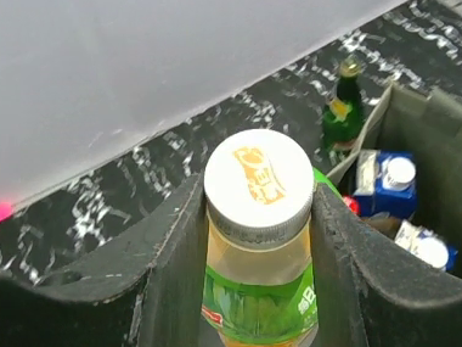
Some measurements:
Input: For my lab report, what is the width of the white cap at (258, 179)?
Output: Close to 2.9cm.
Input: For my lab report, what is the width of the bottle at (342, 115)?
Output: Close to 5.3cm.
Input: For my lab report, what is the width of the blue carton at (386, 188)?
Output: Close to 6.5cm.
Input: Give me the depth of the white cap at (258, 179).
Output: It's roughly 12.8cm from the lens.
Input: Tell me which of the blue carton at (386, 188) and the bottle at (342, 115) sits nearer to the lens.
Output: It looks like the blue carton is nearer.
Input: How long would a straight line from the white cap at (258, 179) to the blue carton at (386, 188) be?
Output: Roughly 39.8cm in a straight line.
